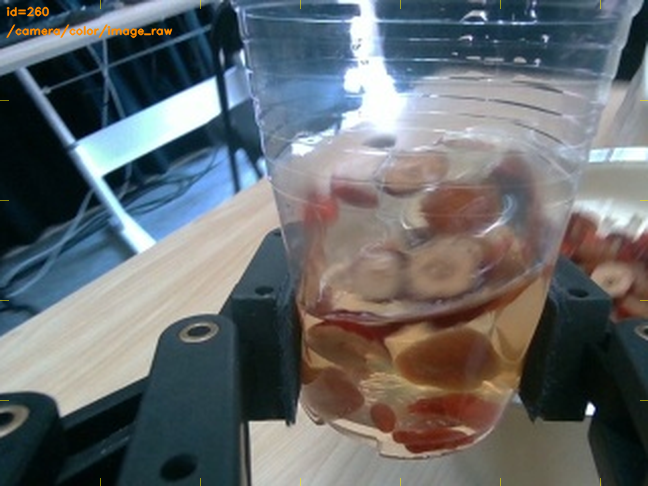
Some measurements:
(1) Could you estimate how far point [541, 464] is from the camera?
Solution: Around 224mm.
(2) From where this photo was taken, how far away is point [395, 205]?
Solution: Around 68mm.
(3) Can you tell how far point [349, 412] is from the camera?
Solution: Around 88mm.
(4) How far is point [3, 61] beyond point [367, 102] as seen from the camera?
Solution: Around 1122mm.
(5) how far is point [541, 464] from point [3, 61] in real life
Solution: Around 1458mm.
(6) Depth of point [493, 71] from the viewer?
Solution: Around 59mm.
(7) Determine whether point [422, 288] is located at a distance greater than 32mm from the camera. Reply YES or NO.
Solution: YES.
